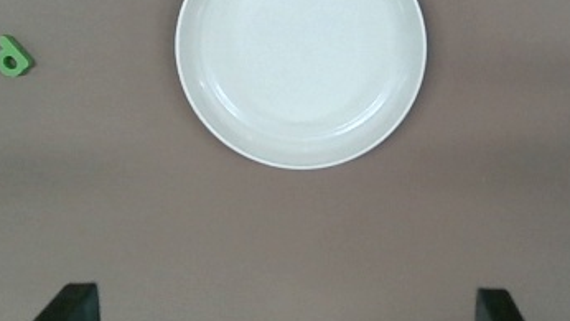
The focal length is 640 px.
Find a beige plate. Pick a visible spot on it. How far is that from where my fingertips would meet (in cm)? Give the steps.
Where the fingertips would meet: pixel (293, 302), depth ≈ 16.4 cm
Beige plate: pixel (302, 46), depth ≈ 52.4 cm
Forward = object depth - fingertip depth = 52.4 - 16.4 = 36.0 cm
Right of the fingertips ≈ -1.6 cm
Down from the fingertips ≈ -7.9 cm
Straight-line distance = √(forward² + right² + down²) = √(36.0² + (-1.6)² + (-7.9)²) = 36.9 cm
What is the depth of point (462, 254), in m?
0.573
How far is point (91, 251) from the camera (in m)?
0.572
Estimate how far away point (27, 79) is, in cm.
53.4
